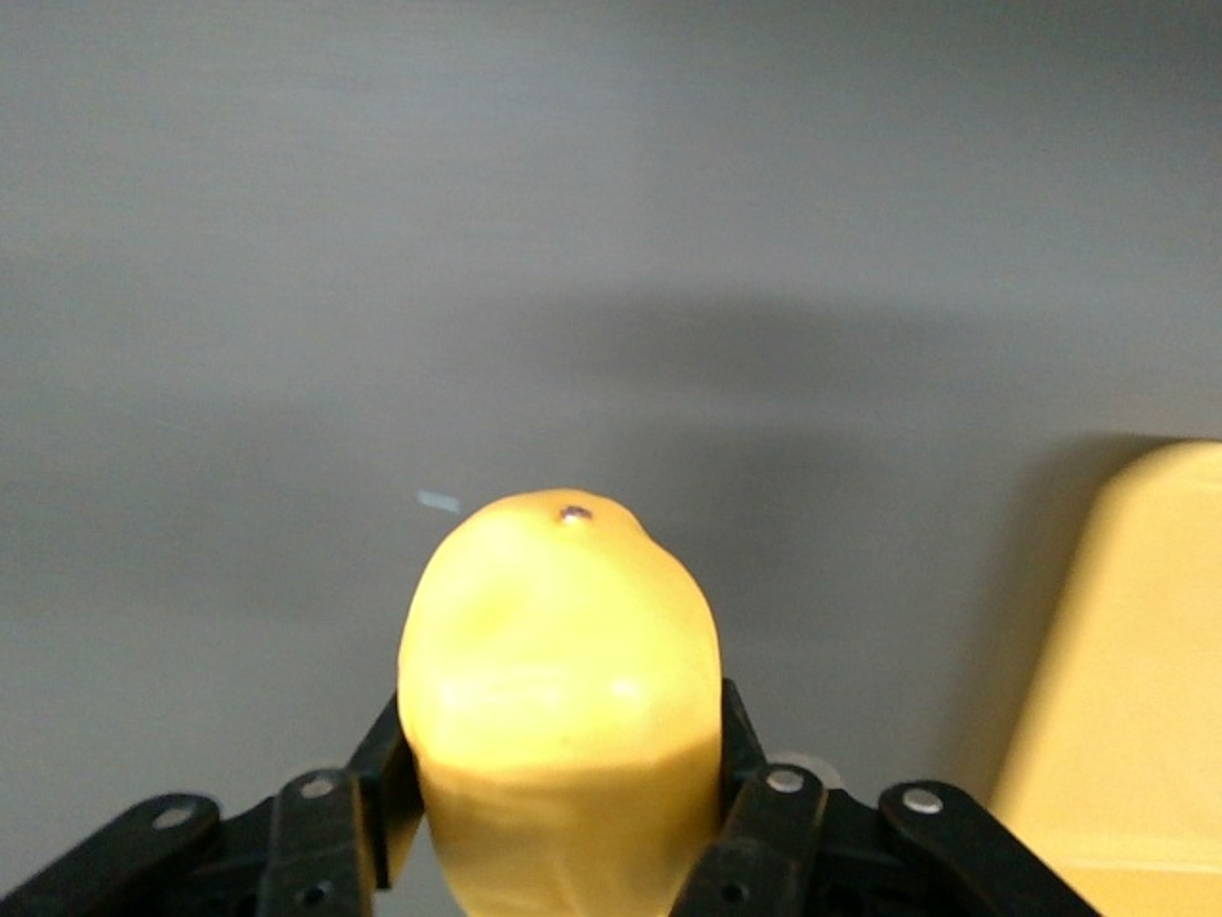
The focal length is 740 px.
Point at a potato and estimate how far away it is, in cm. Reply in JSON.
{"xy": [558, 709], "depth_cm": 11.9}
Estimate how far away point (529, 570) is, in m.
0.131
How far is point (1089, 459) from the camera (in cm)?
30.5
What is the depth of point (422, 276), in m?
0.270
